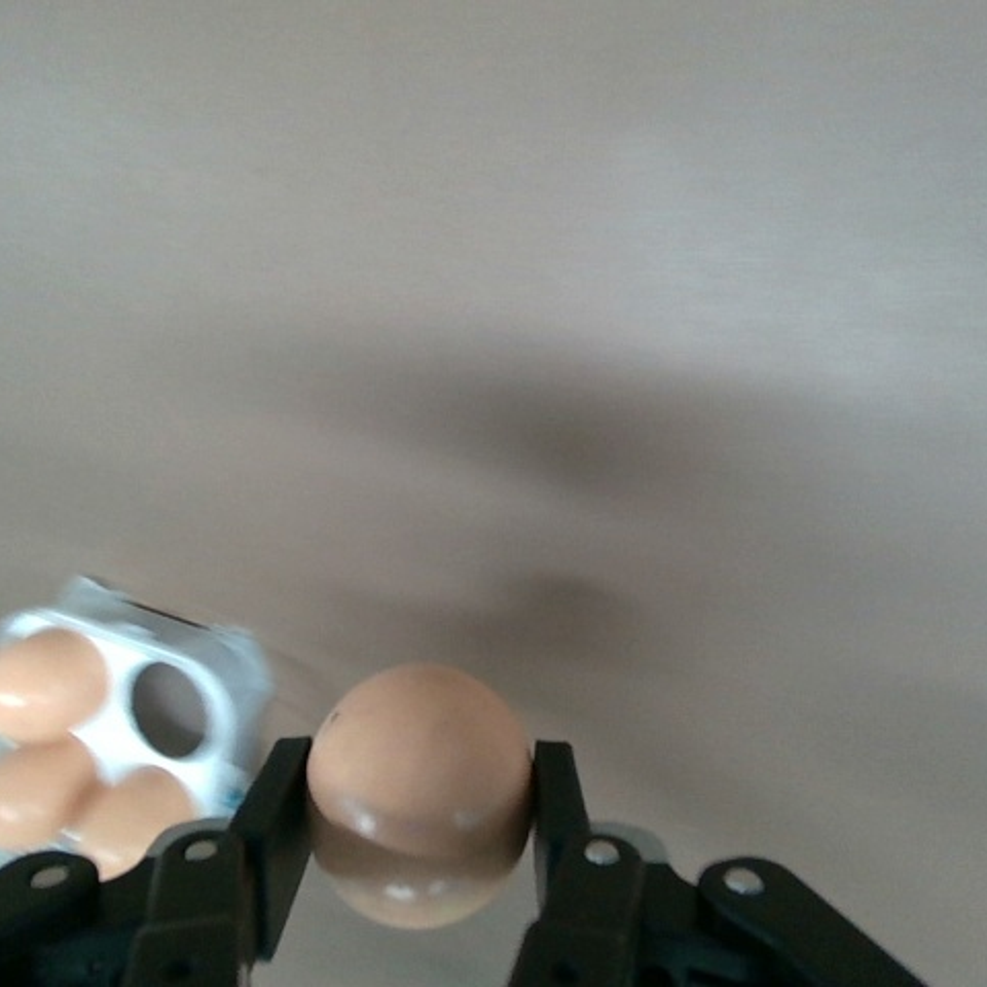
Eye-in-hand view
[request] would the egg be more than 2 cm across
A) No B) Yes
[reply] B
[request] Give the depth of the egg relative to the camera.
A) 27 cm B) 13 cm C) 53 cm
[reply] B
